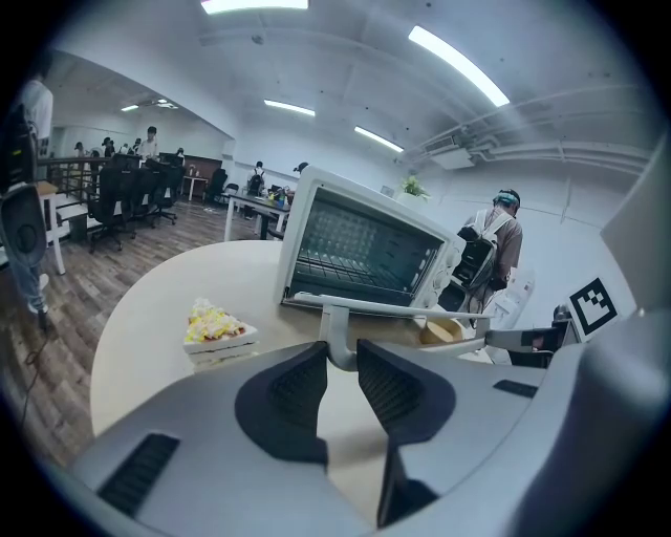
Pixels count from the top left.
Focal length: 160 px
how far is the spot at pixel (337,241) from the door handle at pixel (333,327) in real life
Round it. Tell me briefly. It's about 44 cm.
How far away does the spot at pixel (402,135) sit from the point where this was shot? Round it. Tell me briefly. Estimated at 308 cm.
Is the spot at pixel (444,203) in excess of 800 cm from the lens? (Y/N) N.
Depth of the door handle at pixel (333,327) from the viewer? Round it. Tell me briefly. Its depth is about 11 cm.
depth of the spot at pixel (244,164)
Round it. Tell me briefly. It's 360 cm away.
The spot at pixel (402,135) to the spot at pixel (428,171), how far? Round it. Tell me briefly. Around 135 cm.
